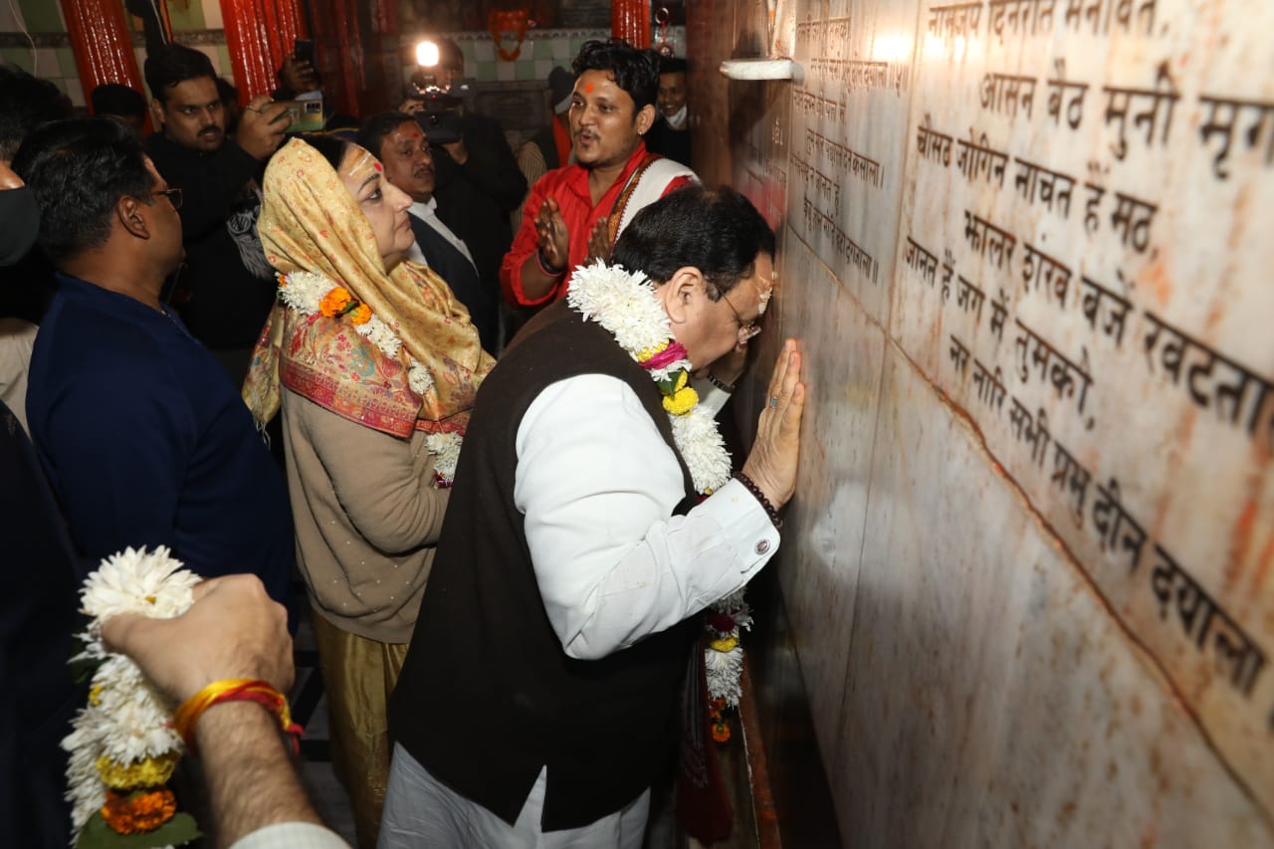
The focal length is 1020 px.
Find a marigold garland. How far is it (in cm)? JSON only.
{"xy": [123, 702], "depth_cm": 84.6}
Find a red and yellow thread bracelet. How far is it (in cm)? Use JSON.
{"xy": [233, 695], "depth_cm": 73.2}
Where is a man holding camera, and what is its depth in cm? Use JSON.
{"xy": [214, 200], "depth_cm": 204.5}
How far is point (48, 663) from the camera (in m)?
0.959
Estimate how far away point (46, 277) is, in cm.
127.1
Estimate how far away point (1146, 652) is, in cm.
48.6
